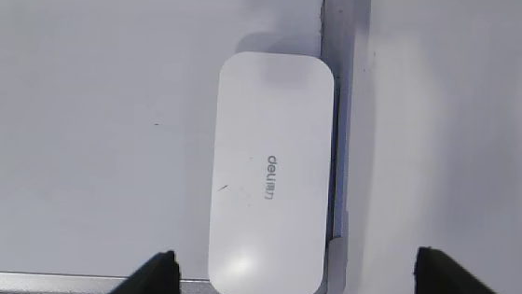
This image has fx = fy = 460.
[request] the white eraser at x=272, y=160 less than 90 mm from the end effector fingertips
Return JSON.
[reply] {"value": false}
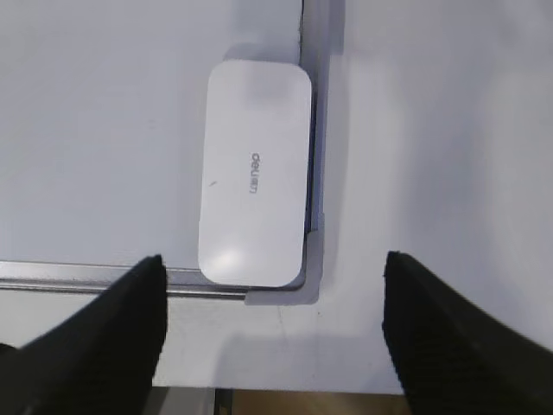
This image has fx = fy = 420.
[request] the white eraser at x=257, y=121 less than 200 mm from the end effector fingertips
Return JSON.
[reply] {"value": true}
